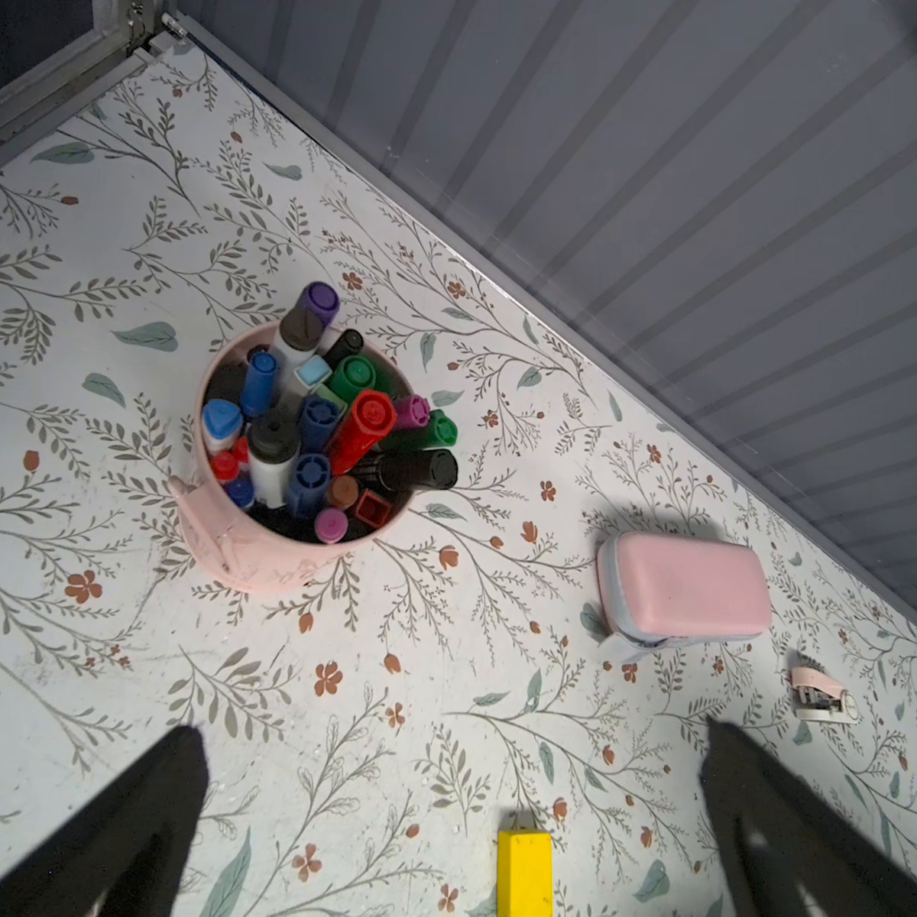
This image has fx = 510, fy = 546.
The up/down move of the end effector in its own frame that lines it up with the long yellow block is 0.227 metres down.
Projected onto the approach axis, the distance from the fingertips to the pink bucket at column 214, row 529 comes to 0.098 metres.
I need to move sideways to line up with the pink bucket, and the move is 0.088 metres left.
The left/right gap between the gripper fingers and the long yellow block measures 0.042 metres right.
